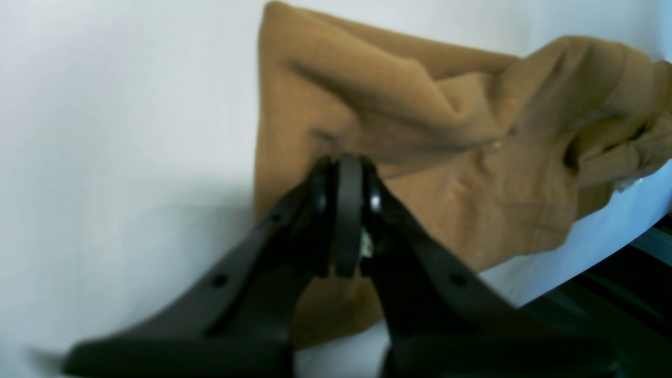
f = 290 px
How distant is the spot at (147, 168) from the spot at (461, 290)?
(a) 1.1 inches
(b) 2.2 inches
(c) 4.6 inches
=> c
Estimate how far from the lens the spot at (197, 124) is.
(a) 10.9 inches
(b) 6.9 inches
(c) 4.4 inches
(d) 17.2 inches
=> c
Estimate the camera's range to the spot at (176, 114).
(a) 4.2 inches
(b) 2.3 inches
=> a
